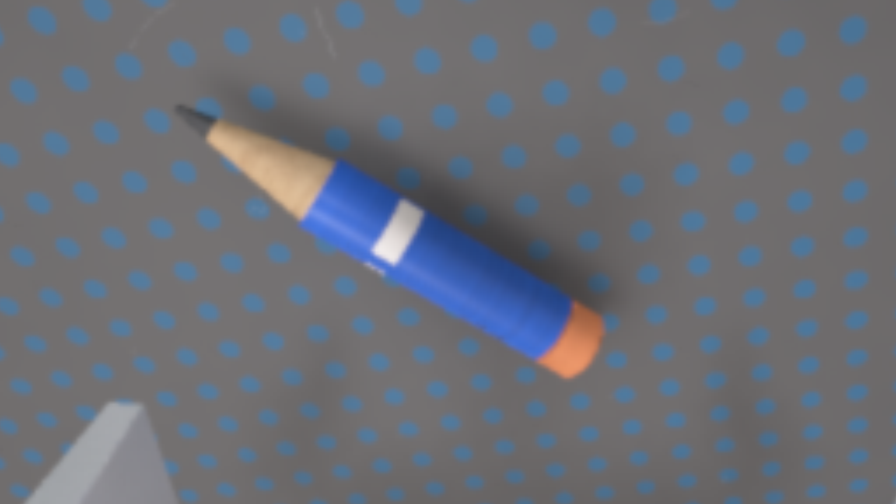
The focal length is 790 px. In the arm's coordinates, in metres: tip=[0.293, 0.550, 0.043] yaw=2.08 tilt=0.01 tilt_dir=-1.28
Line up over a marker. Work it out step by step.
Marker: at (411, 246)
Where the gripper would land: (549, 159)
Offset right in the image ≈ -0.030 m
Offset up in the image ≈ -0.014 m
Image right, in the arm's axes = (cos(yaw), sin(yaw)) = (cos(2.08), sin(2.08)) = (-0.487, 0.873)
Image up, in the arm's axes = (-sin(yaw), cos(yaw)) = (-0.873, -0.487)
Move = offset right × image right + offset up × image up = -0.030 × (-0.487, 0.873) + (-0.014) × (-0.873, -0.487) = (0.027, -0.019) m
New position = tip + move = (0.293, 0.550) + (0.027, -0.019) = (0.320, 0.531) m
Distance to move = √(0.027² + (-0.019)²) = 0.033 m
Lined up already (within 0.02 m)? 0.033 ≥ 0.02, so no
